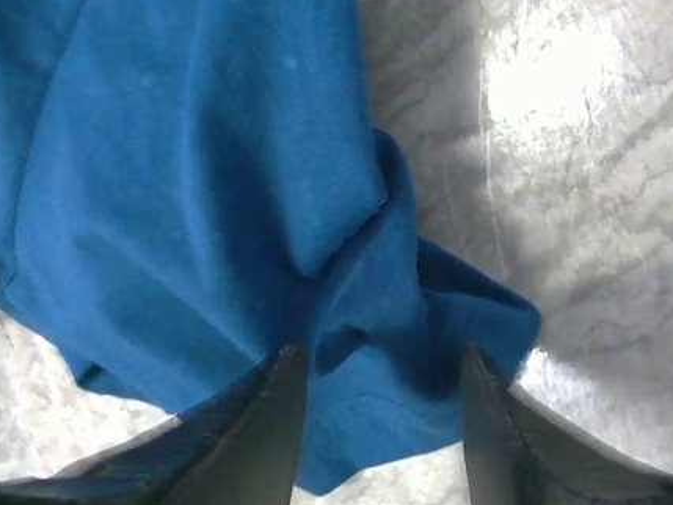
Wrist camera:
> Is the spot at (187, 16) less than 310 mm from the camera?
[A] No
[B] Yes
[B]
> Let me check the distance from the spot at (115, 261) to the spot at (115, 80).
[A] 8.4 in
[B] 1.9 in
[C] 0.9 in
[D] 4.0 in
[B]
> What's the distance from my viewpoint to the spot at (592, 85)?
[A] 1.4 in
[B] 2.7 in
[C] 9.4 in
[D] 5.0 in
[D]
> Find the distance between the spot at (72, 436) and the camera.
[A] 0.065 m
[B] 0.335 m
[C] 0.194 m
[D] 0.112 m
[B]
